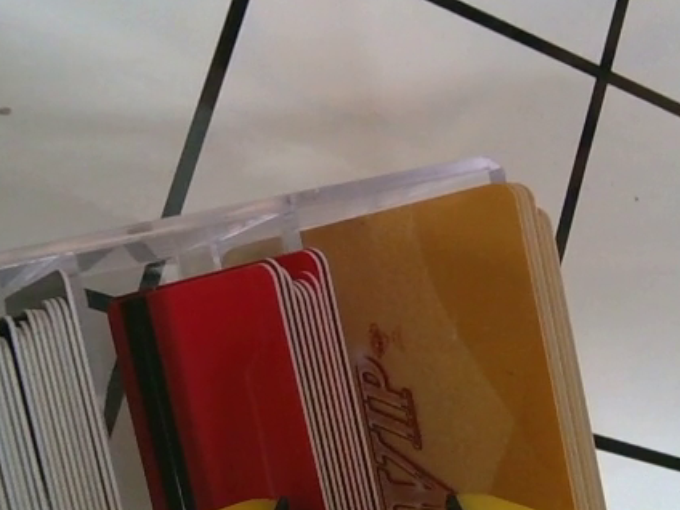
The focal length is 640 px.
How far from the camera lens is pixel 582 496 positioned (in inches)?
3.51

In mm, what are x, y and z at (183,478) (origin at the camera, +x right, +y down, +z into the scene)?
(-24, 34, 94)

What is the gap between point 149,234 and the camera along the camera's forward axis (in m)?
0.15

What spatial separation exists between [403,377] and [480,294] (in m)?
0.02

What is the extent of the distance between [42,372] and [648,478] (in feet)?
0.54

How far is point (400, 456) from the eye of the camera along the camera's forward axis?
0.10 m

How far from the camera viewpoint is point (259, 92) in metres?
0.16

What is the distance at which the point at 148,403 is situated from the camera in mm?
96

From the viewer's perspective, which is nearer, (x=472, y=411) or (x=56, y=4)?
(x=472, y=411)

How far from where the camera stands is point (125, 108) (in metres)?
0.15

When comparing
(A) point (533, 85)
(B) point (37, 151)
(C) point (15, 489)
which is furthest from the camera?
(A) point (533, 85)

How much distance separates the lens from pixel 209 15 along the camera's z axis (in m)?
0.15

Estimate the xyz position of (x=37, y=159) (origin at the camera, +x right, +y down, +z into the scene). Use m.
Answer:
(-0.067, -0.021, 0.143)

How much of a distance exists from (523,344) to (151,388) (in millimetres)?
56

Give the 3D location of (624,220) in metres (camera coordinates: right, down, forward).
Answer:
(0.081, -0.010, 0.179)

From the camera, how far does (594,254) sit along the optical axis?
0.18m

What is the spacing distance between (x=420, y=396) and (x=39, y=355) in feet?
0.18

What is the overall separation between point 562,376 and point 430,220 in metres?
0.03

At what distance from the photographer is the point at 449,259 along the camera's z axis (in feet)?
0.31

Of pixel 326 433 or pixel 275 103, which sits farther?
pixel 275 103

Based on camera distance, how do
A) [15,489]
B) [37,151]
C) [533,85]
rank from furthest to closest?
1. [533,85]
2. [37,151]
3. [15,489]

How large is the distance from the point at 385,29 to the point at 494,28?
1.23 inches

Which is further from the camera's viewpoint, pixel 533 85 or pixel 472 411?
pixel 533 85
